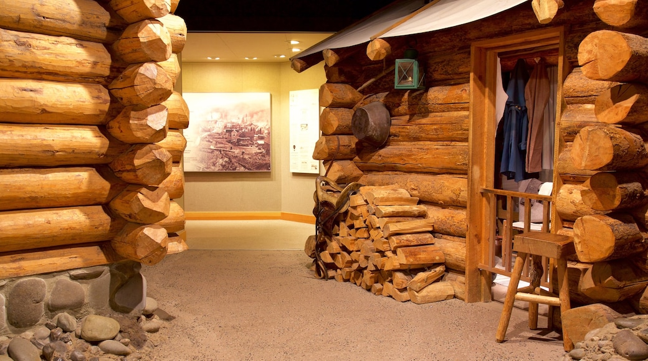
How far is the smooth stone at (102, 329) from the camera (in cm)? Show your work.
Opposite edges: (80, 327), (120, 327)
Real size ≈ 32.0 cm
Size in the image = 120 − 80 = 40 px
Focal length ≈ 550 px
Distance = focal length × real size / size in the image = 550 × 32.0 / 40 = 440.0 cm
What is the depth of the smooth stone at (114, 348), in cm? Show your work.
Opposite edges: (97, 345), (131, 351)
Real size ≈ 27.0 cm
Size in the image = √((131 − 97)² + (351 − 345)²) = 35 px
Distance = focal length × real size / size in the image = 550 × 27.0 / 35 = 424.3 cm
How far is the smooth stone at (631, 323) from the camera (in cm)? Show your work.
Opposite edges: (614, 322), (645, 322)
Real size ≈ 21.4 cm
Size in the image = 645 − 614 = 31 px
Distance = focal length × real size / size in the image = 550 × 21.4 / 31 = 379.7 cm
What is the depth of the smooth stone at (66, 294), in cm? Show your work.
Opposite edges: (49, 297), (85, 297)
Real size ≈ 29.5 cm
Size in the image = 85 − 49 = 36 px
Distance = focal length × real size / size in the image = 550 × 29.5 / 36 = 450.7 cm
